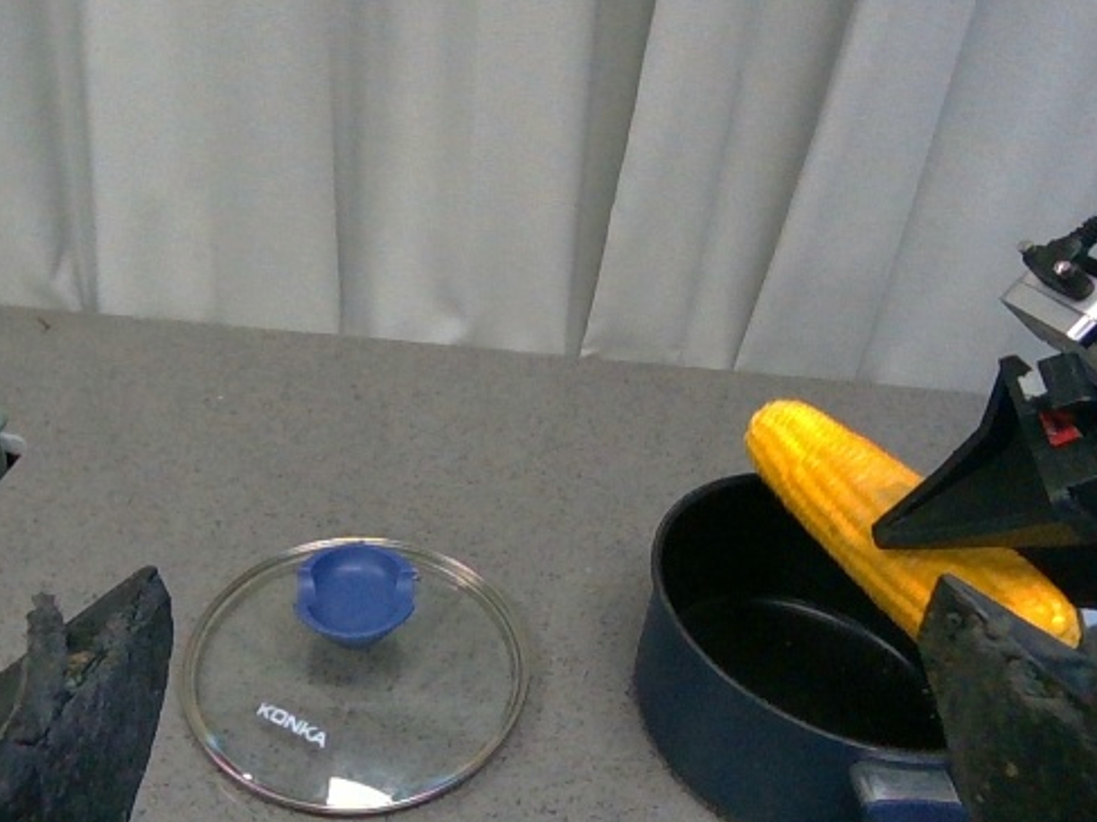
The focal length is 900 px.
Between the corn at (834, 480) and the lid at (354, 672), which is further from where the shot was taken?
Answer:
the lid
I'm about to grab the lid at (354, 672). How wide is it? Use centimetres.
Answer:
about 16.8 cm
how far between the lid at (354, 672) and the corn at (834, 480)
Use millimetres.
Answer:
about 242 mm
